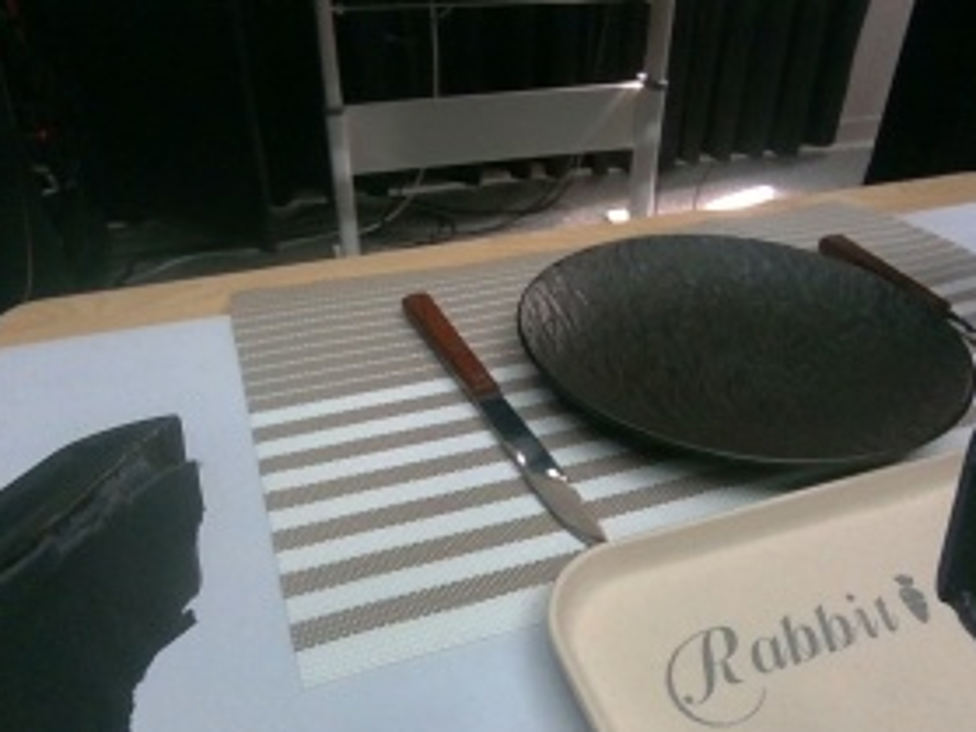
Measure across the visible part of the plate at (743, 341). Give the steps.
Real size ~ 20.2 cm
Edge pixels: (520, 325), (975, 375)
Size in pixels = sqrt((975 - 520)**2 + (375 - 325)**2) = 458 px
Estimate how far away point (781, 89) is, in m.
2.43
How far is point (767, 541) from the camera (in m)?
0.28
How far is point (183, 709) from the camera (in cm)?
22.3
